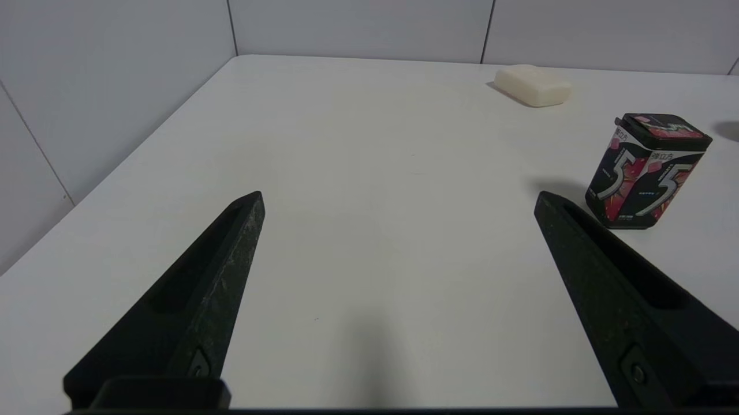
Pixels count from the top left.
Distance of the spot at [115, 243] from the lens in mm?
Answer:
266 mm.
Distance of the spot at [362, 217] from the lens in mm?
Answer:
293 mm.
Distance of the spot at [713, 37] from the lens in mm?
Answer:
558 mm.
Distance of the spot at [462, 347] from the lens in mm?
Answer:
212 mm.
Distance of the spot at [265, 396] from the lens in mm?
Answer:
190 mm.
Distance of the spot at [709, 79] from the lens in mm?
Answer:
561 mm.
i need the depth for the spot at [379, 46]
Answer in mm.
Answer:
592 mm.
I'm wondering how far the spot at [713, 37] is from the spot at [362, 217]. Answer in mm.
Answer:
645 mm.
